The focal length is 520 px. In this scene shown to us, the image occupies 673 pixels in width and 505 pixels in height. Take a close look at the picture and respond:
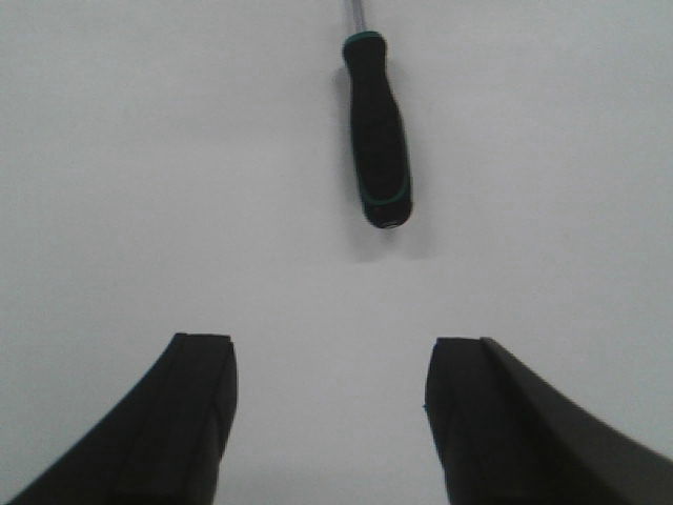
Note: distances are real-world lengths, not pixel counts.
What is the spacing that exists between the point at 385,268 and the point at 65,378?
0.180m

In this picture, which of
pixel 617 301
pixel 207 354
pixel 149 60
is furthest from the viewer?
pixel 149 60

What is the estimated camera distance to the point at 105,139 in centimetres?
30.0

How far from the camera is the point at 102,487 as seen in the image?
6.9 cm

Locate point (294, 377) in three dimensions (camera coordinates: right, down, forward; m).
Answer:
(-0.021, 0.074, 0.270)

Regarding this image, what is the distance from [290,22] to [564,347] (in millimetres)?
230

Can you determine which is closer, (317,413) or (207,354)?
(207,354)

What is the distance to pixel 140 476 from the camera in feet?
0.238

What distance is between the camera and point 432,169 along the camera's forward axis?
0.920 feet

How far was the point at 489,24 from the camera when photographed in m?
0.290

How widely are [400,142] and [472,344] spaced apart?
0.574 feet

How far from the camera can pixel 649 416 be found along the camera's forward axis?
25.2cm

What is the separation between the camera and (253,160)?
0.952 ft

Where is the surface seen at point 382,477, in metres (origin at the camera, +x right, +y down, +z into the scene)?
(0.023, 0.120, 0.258)

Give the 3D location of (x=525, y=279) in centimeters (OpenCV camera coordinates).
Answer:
(9.7, 2.3, 26.7)

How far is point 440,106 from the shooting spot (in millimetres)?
286

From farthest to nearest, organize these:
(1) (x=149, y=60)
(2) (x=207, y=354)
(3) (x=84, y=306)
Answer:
1. (1) (x=149, y=60)
2. (3) (x=84, y=306)
3. (2) (x=207, y=354)

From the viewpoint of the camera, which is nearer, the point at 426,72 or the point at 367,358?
the point at 367,358

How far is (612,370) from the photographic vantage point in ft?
0.843

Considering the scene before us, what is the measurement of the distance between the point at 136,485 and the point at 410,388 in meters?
0.208

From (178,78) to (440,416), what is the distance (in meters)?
0.261

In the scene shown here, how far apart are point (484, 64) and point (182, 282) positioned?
20.3cm
